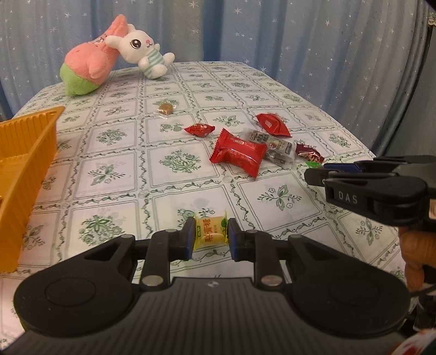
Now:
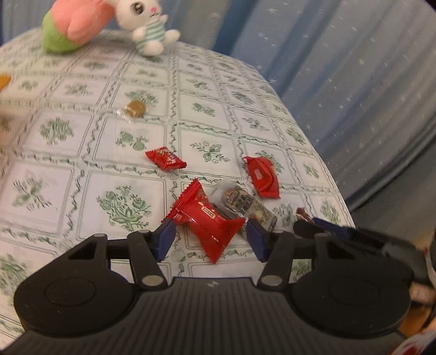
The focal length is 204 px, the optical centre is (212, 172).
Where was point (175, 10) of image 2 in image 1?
[161, 38]
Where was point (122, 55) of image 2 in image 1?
[136, 83]
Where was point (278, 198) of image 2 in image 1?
[290, 137]
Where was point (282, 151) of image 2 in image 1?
[284, 110]
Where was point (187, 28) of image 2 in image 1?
[176, 49]
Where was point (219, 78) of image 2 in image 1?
[218, 77]
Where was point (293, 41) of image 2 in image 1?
[265, 29]
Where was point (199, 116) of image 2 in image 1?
[212, 103]
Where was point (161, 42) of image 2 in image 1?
[163, 64]
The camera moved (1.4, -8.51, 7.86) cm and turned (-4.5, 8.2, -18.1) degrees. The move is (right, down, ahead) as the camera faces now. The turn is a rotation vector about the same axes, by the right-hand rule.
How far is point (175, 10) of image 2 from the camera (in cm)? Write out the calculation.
In image 1: (161, 38)
Lens distortion: too large to triangulate
Estimated depth: about 52.7 cm
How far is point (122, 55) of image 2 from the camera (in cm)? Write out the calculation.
In image 1: (136, 83)
Lens distortion: too large to triangulate
Estimated depth: about 34.9 cm
